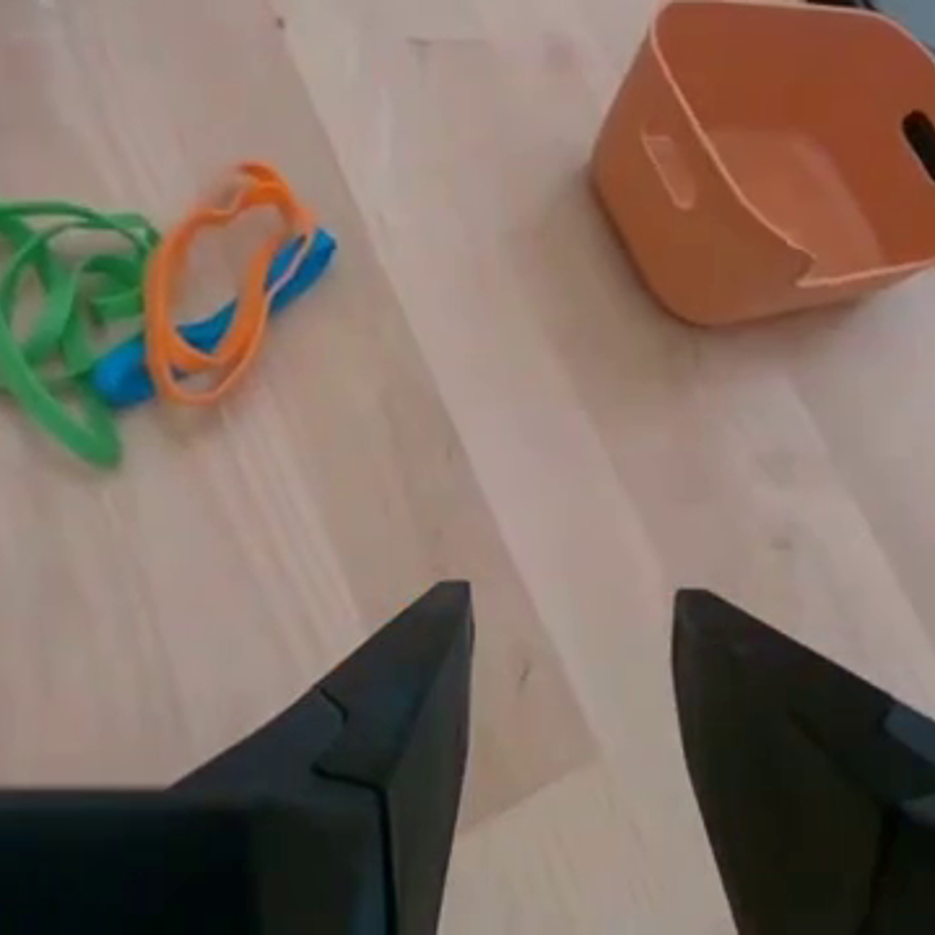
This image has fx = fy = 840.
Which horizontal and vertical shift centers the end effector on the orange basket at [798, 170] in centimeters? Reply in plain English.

Go 11.9 cm to the right and 5.0 cm up.

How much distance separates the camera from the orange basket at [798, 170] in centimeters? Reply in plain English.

It's 36.4 cm away.

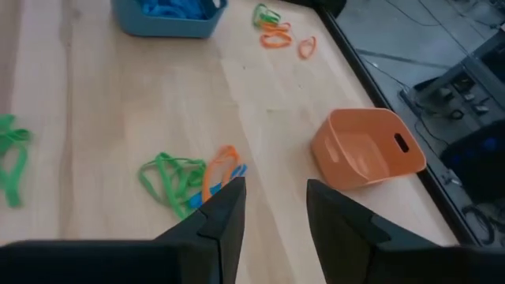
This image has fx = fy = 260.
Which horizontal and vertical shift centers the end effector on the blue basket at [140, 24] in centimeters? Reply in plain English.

Go 15.6 cm to the left and 8.3 cm up.

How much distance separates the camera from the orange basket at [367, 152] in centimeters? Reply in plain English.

It's 40.6 cm away.

